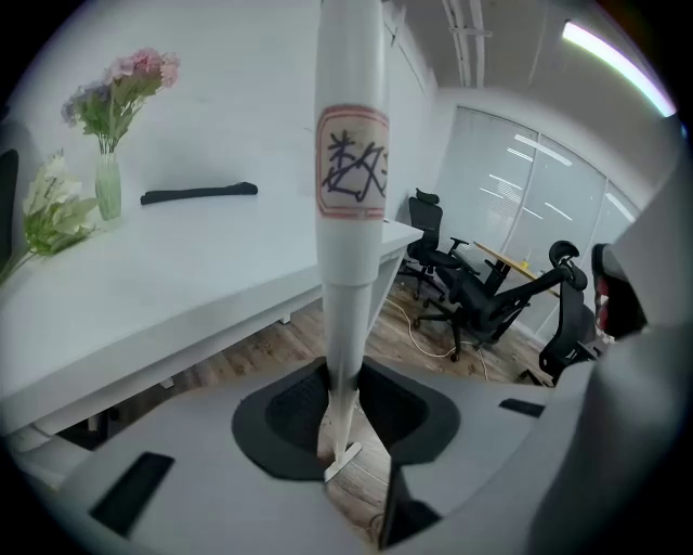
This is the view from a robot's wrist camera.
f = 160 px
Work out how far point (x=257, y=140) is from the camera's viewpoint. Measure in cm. 45.4 cm
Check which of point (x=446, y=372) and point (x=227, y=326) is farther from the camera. point (x=446, y=372)
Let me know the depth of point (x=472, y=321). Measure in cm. 90.3 cm
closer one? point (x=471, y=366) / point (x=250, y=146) point (x=250, y=146)
